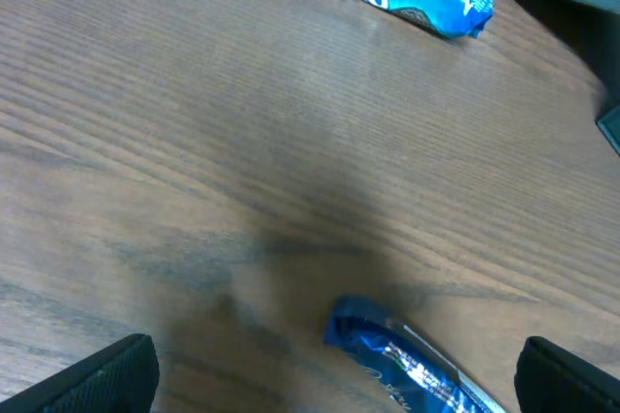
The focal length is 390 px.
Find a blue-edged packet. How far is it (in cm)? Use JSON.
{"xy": [449, 407], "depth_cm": 18.0}
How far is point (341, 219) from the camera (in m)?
0.219
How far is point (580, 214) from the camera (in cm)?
26.2
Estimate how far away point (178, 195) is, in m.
0.202
